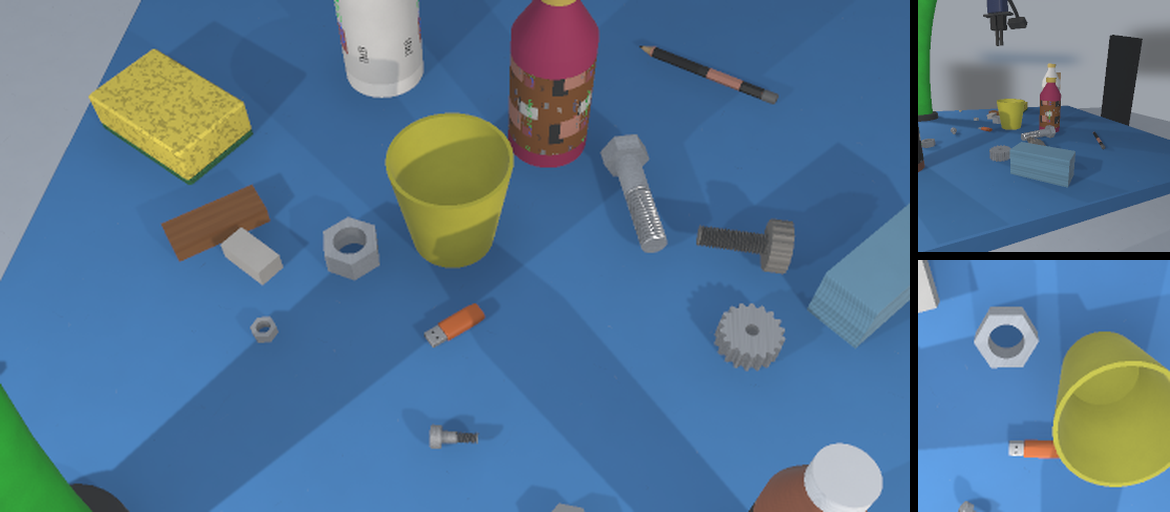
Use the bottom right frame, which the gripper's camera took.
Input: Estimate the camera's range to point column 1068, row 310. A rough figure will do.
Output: 34 cm
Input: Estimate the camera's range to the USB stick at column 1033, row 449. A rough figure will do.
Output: 38 cm
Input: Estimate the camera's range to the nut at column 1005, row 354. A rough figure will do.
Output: 34 cm
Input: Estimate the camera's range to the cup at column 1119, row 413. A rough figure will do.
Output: 36 cm
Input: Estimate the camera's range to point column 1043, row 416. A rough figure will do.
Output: 38 cm
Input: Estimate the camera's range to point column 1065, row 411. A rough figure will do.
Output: 33 cm
